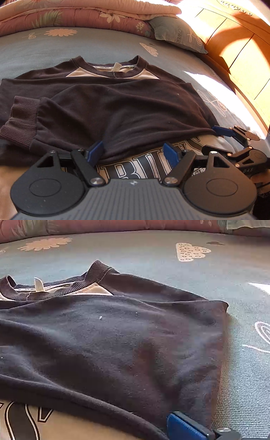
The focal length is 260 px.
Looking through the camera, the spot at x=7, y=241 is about 815 millimeters away.
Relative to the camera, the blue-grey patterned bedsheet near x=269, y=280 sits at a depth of 355 millimeters.
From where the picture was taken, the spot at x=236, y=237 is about 600 millimeters away.
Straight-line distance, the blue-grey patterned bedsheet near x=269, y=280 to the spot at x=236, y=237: 295 millimeters.
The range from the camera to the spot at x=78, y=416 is 153 millimeters.
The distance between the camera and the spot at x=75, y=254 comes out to 519 millimeters.
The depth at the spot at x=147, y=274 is 375 millimeters.
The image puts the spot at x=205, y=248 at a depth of 507 millimeters.
